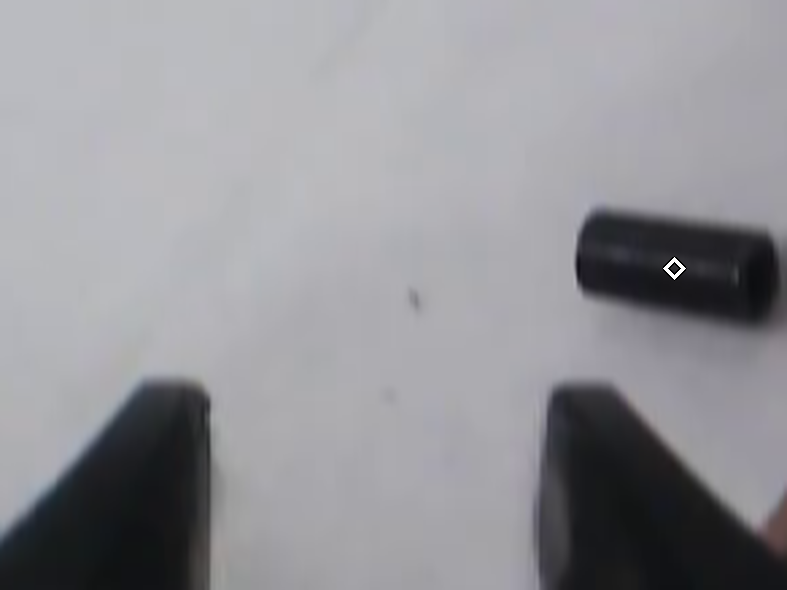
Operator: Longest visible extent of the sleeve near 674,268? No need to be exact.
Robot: I'd guess 4 centimeters.
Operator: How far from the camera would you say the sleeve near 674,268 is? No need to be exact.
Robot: The sleeve near 674,268 sits about 24 centimeters away.
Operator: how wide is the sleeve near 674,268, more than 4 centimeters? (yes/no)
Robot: No.
